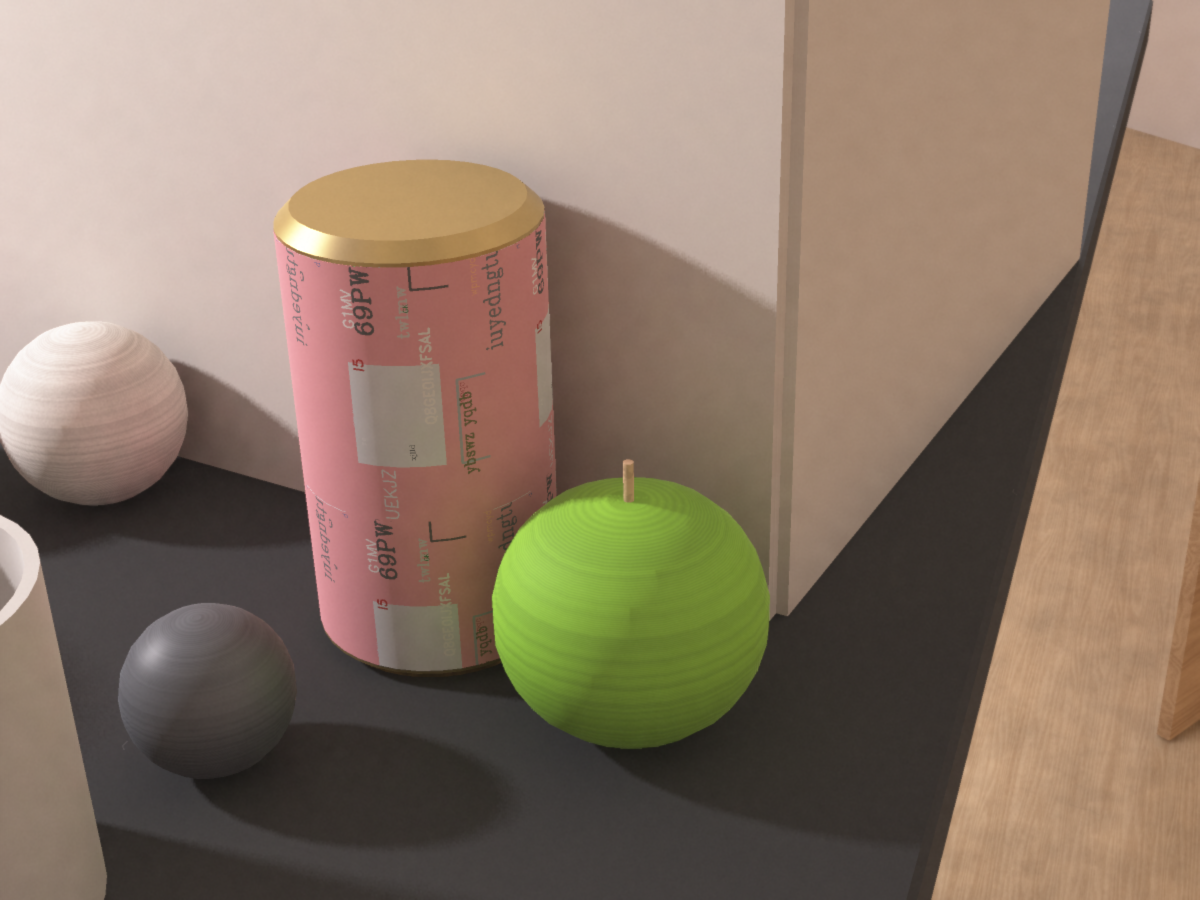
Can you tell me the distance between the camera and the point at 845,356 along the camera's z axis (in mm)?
456

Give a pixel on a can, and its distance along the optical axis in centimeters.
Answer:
[417, 399], 39.7 centimeters

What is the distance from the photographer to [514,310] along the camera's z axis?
0.40m

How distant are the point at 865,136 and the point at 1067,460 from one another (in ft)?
5.67

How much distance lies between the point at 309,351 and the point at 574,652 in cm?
9.7

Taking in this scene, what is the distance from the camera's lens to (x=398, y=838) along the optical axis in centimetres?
38.5

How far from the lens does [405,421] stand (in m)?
0.40

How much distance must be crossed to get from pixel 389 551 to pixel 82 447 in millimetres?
127

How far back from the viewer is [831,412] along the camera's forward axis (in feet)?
1.50

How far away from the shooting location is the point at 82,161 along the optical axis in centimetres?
51.4

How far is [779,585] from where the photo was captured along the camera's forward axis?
45.7cm

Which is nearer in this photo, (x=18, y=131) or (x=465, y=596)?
(x=465, y=596)

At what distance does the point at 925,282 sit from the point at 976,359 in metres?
0.08

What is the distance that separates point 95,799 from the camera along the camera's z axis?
400 mm

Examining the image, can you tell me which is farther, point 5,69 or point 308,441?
point 5,69

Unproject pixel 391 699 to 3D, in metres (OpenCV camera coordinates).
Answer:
(-0.054, 0.064, 0.432)

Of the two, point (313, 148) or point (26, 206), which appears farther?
point (26, 206)

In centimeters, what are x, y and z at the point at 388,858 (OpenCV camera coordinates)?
(-4.8, 9.2, 37.9)
